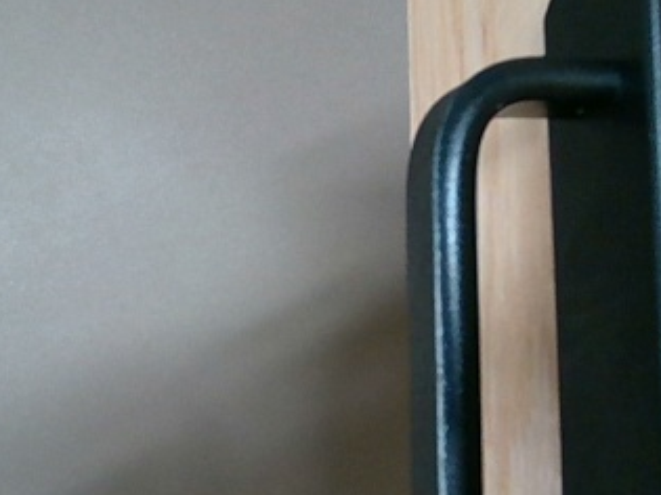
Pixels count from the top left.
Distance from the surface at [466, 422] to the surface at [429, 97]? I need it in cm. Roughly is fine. 10 cm
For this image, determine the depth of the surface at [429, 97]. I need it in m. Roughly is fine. 0.19 m
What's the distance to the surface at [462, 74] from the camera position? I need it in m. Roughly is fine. 0.18 m
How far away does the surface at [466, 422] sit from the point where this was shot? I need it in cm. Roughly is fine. 11 cm
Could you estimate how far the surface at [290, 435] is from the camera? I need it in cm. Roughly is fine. 37 cm
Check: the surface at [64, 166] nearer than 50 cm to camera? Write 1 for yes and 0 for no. 1
